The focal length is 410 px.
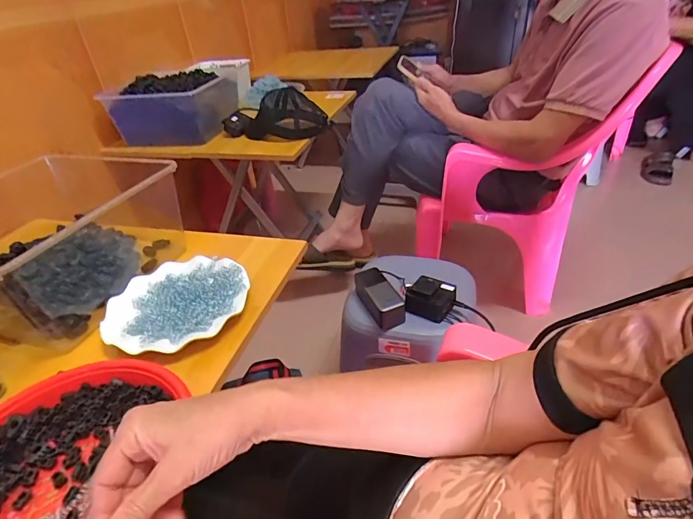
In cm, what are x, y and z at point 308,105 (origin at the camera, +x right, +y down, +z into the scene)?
(-10.7, -42.8, 114.6)

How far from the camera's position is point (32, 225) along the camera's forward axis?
807 millimetres

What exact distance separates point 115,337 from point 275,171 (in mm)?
1182

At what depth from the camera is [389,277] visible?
0.93m

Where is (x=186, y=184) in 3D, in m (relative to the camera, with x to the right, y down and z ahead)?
(-0.563, -0.265, 1.451)

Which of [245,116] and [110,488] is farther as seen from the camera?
[245,116]

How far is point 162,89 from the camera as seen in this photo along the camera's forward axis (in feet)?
3.58

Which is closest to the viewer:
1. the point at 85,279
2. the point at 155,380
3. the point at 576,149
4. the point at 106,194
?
the point at 155,380

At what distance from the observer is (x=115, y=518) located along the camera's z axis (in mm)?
269

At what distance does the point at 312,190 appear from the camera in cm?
214.1

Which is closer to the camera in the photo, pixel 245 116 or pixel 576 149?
pixel 576 149

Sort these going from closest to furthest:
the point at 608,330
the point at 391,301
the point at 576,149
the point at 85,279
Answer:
the point at 608,330 → the point at 85,279 → the point at 391,301 → the point at 576,149

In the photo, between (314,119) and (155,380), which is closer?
(155,380)

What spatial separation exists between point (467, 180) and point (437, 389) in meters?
0.78

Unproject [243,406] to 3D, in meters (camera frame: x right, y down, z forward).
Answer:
(-0.074, 0.106, 0.297)

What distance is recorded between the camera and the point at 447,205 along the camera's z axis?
109.4cm

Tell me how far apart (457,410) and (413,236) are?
1.32m

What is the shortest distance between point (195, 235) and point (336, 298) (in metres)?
0.73

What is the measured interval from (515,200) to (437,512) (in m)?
1.31

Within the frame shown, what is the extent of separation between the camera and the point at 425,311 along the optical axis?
0.80 metres

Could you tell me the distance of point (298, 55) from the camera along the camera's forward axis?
2589mm

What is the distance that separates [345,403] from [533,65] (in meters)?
1.05

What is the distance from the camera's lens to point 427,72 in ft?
3.65
